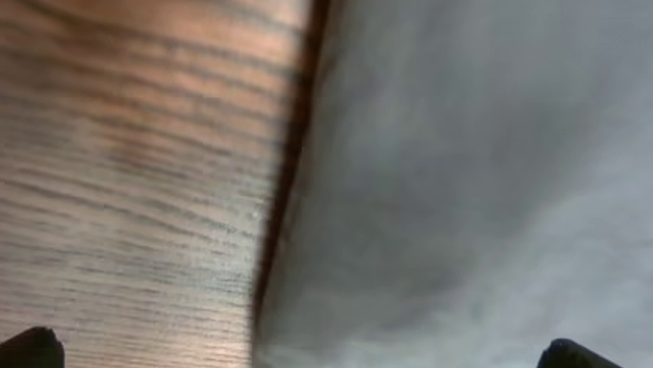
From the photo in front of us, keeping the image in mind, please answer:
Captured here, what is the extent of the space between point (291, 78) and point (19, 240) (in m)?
0.08

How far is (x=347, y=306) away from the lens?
15.8cm

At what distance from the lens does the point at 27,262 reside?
0.13 meters

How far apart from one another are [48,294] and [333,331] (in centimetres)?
8.5

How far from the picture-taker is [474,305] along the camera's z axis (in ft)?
0.55

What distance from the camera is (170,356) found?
15.4 cm

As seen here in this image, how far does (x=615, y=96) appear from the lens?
0.14m

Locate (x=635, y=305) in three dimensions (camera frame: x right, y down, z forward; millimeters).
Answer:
(109, 43, 182)

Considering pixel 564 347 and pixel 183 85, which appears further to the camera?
pixel 183 85

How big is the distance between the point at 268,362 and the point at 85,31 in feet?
0.37

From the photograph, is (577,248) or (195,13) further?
(577,248)

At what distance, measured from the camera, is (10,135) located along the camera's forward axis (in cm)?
11.3

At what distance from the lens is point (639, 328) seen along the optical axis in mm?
189

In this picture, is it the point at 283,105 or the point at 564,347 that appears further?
the point at 283,105

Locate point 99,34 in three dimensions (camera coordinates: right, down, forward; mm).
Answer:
(-50, -33, 107)

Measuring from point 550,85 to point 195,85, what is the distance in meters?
0.09

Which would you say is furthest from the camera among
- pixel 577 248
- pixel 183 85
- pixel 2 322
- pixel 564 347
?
pixel 577 248

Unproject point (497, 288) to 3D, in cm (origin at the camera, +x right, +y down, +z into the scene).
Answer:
(5.5, 3.4, 16.5)

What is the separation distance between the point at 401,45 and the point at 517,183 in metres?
0.06

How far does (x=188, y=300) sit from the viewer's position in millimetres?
145

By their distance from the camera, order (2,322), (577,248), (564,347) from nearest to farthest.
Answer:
(564,347)
(2,322)
(577,248)

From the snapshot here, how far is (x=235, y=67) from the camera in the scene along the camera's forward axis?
116 millimetres

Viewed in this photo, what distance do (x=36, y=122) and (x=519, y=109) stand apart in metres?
0.12
